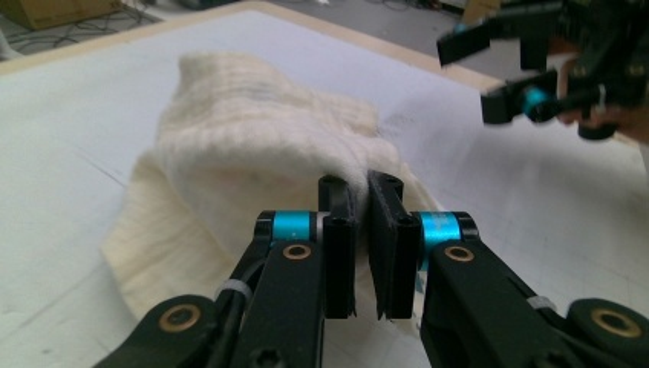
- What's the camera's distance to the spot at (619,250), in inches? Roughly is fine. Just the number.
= 9
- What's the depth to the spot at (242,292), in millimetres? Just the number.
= 66
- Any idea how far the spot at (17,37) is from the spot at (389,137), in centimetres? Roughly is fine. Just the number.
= 224
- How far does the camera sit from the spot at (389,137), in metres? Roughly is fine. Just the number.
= 0.29
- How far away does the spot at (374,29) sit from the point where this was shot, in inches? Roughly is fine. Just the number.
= 96
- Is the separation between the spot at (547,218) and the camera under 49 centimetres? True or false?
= true
